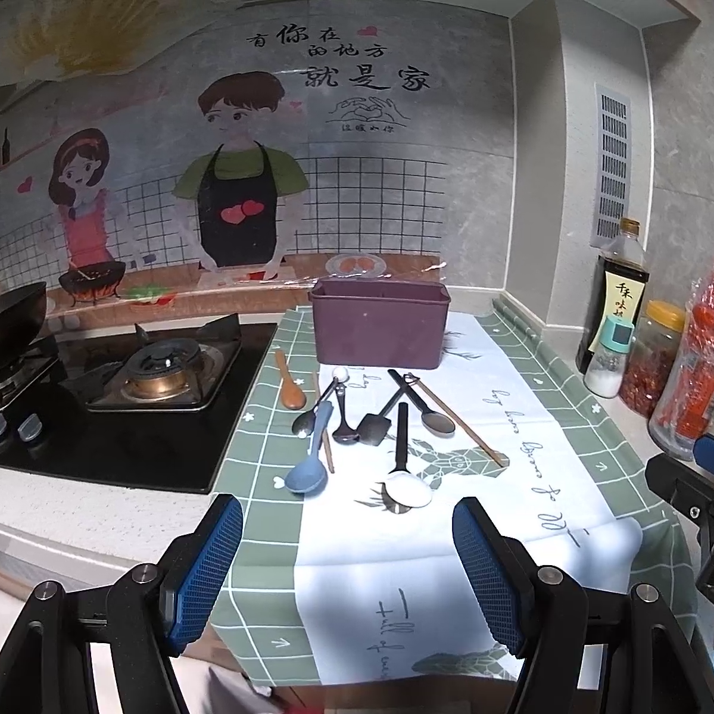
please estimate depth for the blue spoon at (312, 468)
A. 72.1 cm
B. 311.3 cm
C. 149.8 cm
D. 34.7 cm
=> D
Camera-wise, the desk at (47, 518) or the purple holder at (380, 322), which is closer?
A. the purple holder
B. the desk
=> B
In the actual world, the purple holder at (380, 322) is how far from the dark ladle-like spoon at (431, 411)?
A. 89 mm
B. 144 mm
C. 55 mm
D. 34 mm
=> B
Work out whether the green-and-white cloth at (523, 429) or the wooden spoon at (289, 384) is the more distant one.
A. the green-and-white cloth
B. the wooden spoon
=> B
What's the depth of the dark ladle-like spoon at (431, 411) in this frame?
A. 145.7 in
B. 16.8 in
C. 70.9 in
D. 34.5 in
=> B
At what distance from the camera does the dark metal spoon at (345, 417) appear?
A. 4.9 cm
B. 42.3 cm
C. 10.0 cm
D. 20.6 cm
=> B
